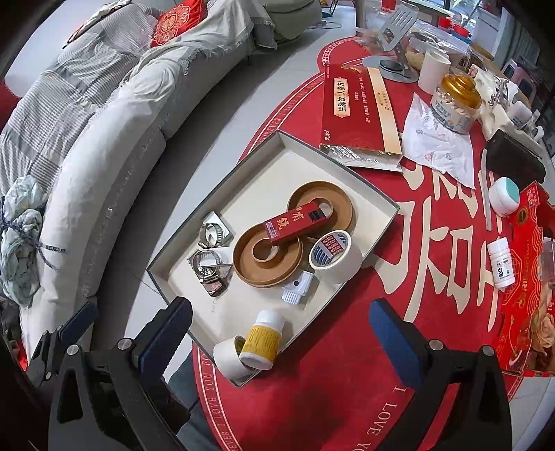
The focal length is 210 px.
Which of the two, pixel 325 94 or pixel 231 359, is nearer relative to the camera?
pixel 231 359

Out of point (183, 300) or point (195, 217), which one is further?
point (195, 217)

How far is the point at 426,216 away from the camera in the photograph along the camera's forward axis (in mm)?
248

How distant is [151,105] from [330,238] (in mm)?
830

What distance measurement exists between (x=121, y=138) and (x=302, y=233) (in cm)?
75.7

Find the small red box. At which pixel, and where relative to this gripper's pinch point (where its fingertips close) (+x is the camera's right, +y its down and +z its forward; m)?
[295,222], offset (0.016, -0.054, 0.111)

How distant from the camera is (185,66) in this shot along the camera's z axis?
62.8 centimetres

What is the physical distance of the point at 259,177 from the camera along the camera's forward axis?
0.31 m

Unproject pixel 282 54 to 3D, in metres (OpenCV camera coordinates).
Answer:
(0.020, -1.329, 1.136)

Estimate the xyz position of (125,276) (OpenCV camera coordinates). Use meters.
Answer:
(-0.734, 0.187, 0.814)

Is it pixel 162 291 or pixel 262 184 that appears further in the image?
pixel 262 184

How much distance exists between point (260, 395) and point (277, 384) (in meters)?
0.03

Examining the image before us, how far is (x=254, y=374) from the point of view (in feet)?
0.65

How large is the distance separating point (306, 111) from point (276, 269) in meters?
0.29

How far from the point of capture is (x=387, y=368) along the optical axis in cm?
20.3

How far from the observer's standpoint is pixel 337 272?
0.670 feet

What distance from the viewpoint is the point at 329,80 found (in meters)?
0.33

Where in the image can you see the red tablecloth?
(332,399)

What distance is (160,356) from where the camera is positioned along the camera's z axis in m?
0.07
